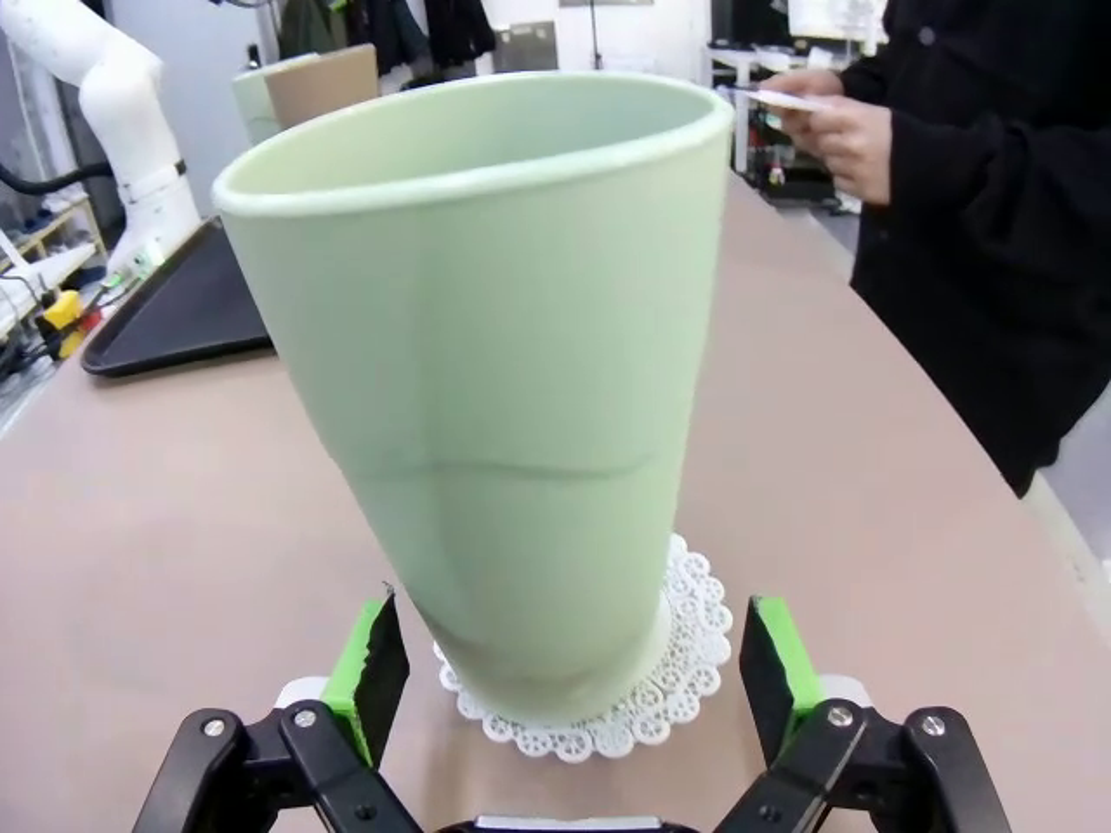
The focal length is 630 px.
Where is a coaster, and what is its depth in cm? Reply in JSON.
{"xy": [665, 701], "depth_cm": 17.6}
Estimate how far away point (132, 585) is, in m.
0.225
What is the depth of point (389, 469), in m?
0.096
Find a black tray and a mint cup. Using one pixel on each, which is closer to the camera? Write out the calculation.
Black tray: at (191, 313), depth ≈ 42.5 cm
Mint cup: at (479, 259), depth ≈ 6.8 cm
Comparison: 6.8 < 42.5
Answer: mint cup
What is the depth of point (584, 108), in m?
0.122
